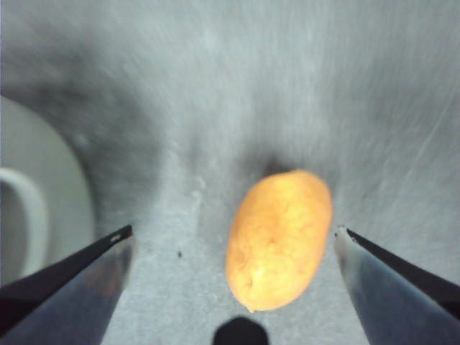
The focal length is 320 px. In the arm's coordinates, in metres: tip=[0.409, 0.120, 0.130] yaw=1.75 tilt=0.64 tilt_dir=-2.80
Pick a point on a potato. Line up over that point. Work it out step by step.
Potato: at (279, 238)
Where the gripper would land: (246, 240)
Offset right in the picture ≈ 0.020 m
Offset up in the picture ≈ 0.002 m
Picture right, in the arm's axes = (cos(yaw), sin(yaw)) = (cos(1.75), sin(1.75)) = (-0.178, 0.984)
Picture up, in the arm's axes = (-sin(yaw), cos(yaw)) = (-0.984, -0.178)
Move = offset right × picture right + offset up × picture up = 0.020 × (-0.178, 0.984) + 0.002 × (-0.984, -0.178) = (-0.006, 0.019) m
Goal = tip + move = (0.409, 0.120) + (-0.006, 0.019) = (0.403, 0.139) m
Length of the move = √((-0.006)² + 0.019²) = 0.01992 m
Lined up to begin with (within 0.02 m)? 0.01992 < 0.02, so yes
